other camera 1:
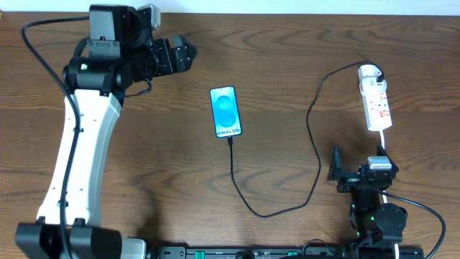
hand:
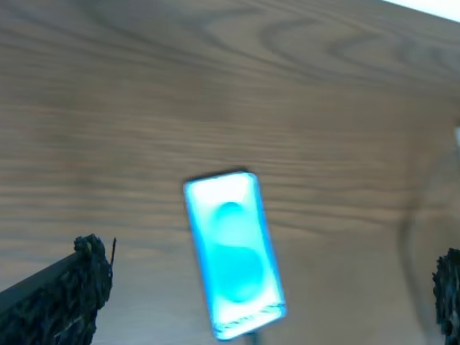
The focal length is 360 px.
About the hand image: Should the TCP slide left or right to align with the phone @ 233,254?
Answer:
left
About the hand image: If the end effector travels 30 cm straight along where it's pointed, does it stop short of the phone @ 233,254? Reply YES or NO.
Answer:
NO
